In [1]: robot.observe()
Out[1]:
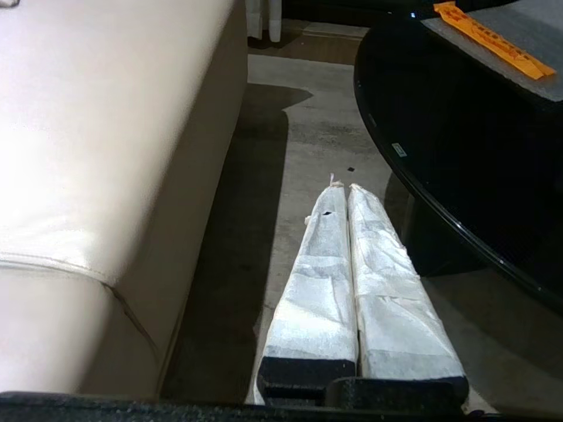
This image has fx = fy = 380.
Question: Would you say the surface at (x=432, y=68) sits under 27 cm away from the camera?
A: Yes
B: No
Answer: B

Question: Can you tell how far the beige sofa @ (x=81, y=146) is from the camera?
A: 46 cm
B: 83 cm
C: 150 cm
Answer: A

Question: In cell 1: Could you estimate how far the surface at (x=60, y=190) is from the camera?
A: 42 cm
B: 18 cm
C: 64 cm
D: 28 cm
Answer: A

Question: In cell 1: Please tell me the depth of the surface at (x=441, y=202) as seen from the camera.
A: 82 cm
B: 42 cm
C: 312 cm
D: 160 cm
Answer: B

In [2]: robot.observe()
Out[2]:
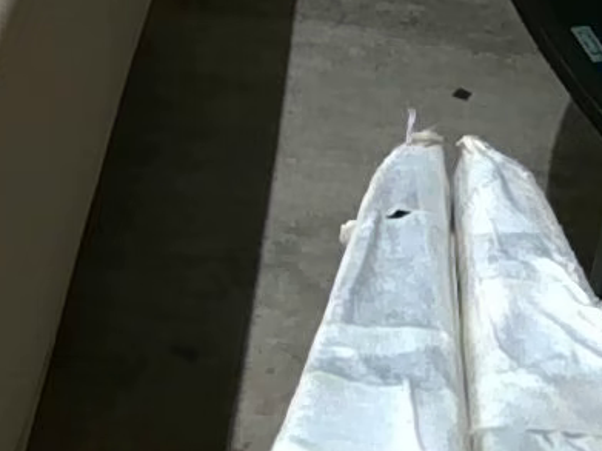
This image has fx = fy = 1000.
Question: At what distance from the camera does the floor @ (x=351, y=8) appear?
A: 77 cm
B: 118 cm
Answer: B

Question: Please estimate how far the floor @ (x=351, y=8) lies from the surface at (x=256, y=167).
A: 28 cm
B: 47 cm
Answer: A

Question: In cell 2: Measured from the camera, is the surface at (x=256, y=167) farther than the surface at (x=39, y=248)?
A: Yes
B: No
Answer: A

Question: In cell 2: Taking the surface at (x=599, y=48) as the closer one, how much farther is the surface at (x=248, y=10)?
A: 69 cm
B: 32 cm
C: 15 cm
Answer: A

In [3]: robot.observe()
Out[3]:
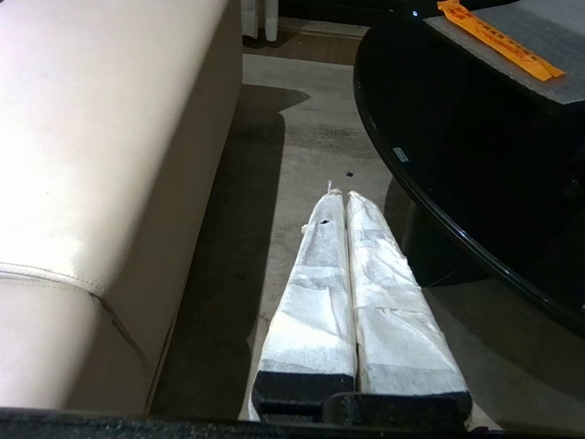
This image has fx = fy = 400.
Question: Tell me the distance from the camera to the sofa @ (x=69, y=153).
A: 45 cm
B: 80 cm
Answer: A

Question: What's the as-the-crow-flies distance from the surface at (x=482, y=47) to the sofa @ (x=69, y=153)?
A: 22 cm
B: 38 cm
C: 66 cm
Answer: C

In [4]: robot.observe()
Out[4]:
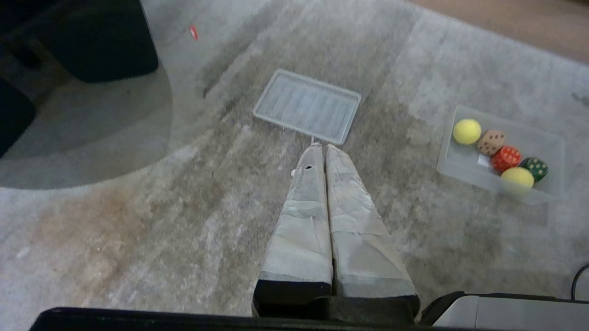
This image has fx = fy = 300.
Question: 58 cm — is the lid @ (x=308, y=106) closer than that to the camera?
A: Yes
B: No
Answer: B

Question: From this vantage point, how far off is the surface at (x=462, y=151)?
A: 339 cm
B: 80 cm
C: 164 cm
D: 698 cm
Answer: B

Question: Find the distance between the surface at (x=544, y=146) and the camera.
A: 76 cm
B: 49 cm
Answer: A

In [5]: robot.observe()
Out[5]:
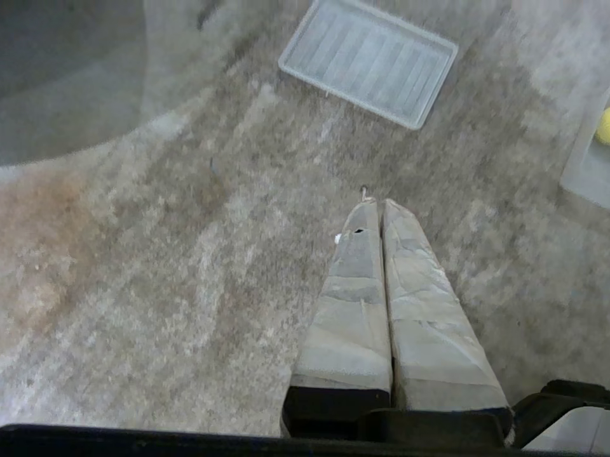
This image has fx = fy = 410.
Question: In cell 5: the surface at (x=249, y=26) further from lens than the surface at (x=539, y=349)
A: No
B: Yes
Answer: B

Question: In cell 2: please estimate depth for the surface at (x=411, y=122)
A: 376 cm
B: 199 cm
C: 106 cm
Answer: C

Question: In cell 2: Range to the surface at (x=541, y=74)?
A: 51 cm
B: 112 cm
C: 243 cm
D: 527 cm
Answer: B

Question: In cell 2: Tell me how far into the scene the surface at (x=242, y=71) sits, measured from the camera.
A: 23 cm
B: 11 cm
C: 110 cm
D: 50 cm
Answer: C

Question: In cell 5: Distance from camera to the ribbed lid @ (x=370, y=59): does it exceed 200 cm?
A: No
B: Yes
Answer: A

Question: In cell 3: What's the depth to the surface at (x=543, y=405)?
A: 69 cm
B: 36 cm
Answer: A

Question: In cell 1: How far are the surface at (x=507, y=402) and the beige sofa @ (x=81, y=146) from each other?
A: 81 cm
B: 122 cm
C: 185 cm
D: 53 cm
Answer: A

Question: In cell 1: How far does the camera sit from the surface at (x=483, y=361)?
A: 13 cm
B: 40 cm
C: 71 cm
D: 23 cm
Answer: C

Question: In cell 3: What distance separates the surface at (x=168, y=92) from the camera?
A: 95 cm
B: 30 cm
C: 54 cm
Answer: C

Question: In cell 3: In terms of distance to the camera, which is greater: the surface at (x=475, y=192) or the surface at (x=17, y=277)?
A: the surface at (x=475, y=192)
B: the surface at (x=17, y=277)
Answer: A

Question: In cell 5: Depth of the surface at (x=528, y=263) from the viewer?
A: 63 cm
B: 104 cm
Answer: A

